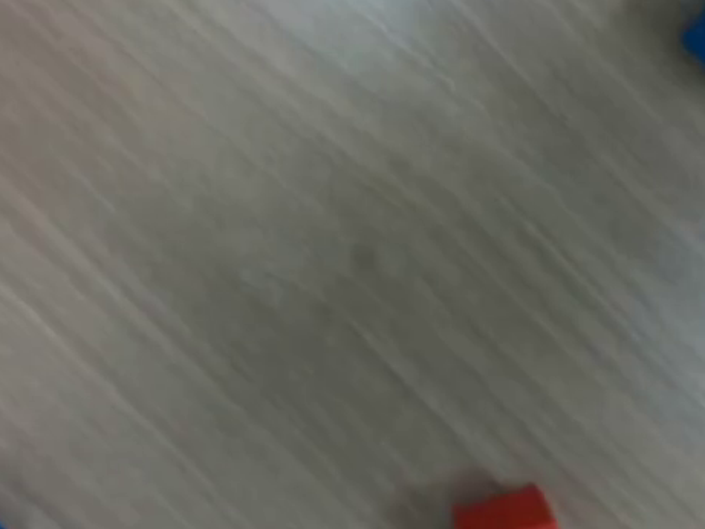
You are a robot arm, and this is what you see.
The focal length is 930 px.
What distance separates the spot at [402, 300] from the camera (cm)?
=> 25.9
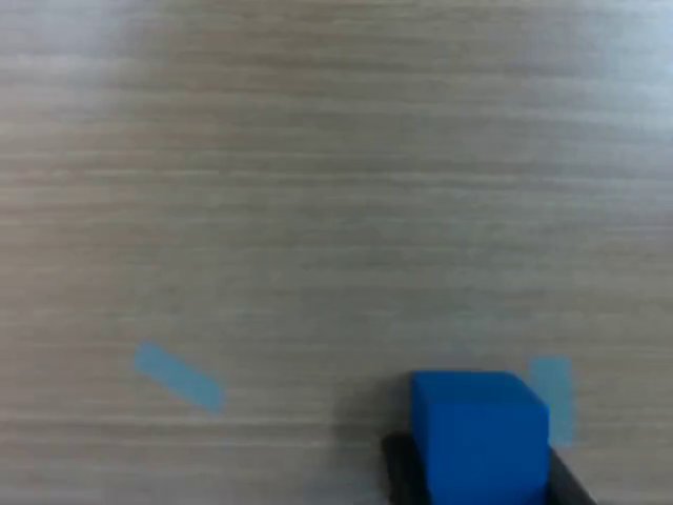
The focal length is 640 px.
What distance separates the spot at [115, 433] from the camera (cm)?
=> 16.1
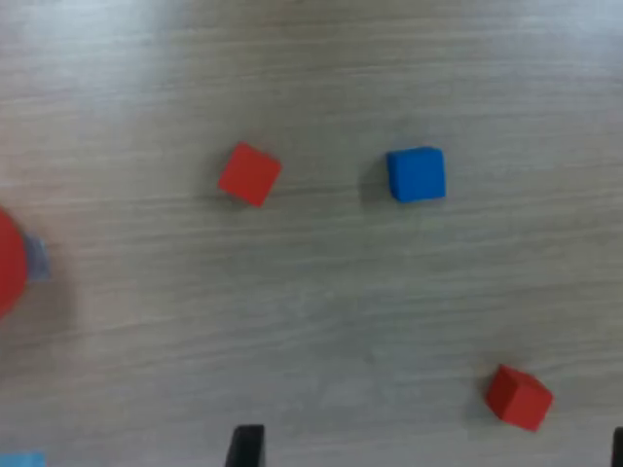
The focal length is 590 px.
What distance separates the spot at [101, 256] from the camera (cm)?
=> 33.7
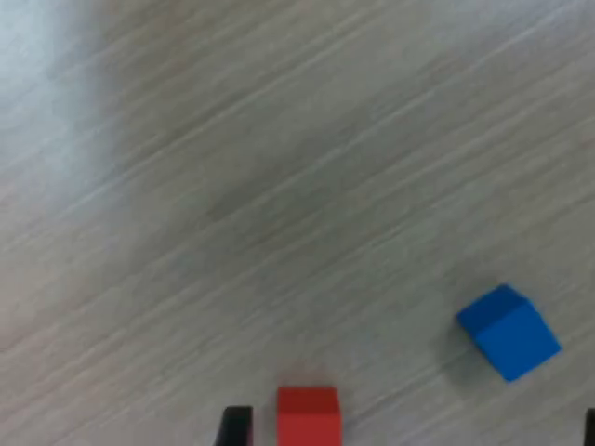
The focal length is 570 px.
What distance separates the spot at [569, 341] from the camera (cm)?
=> 25.0
